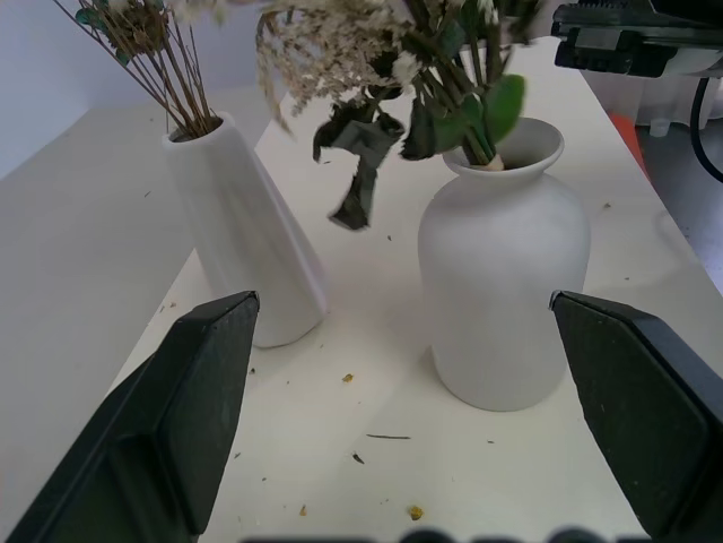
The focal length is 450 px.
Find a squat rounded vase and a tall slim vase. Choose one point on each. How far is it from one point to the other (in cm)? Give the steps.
Squat rounded vase: at (503, 284), depth: about 18.1 cm
Tall slim vase: at (243, 232), depth: about 24.5 cm
Difference across the image: about 12.5 cm
Depth difference = 24.5 - 18.1 = 6.4 cm
Distance = sqrt(difference across the image^2 + depth difference^2) = sqrt(12.5^2 + 6.4^2) = 14.0 cm
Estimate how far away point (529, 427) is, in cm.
22.5
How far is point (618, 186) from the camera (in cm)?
35.2
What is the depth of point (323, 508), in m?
0.214
